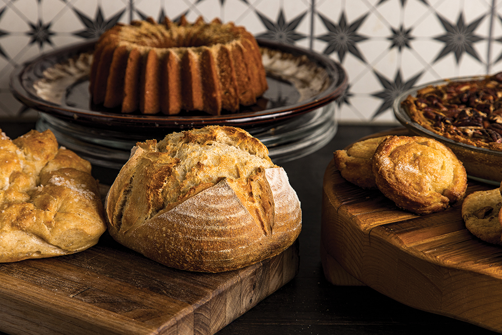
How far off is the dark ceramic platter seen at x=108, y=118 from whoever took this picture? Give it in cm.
The dark ceramic platter seen at x=108, y=118 sits about 88.7 cm away.
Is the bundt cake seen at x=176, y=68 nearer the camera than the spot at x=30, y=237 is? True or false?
false
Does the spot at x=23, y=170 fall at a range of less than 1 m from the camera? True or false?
true
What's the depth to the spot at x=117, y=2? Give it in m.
It's 1.301 m away.
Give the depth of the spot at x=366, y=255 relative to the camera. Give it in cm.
That's 80.1 cm.
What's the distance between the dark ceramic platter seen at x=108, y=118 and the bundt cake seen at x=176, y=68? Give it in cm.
It's about 14.3 cm.
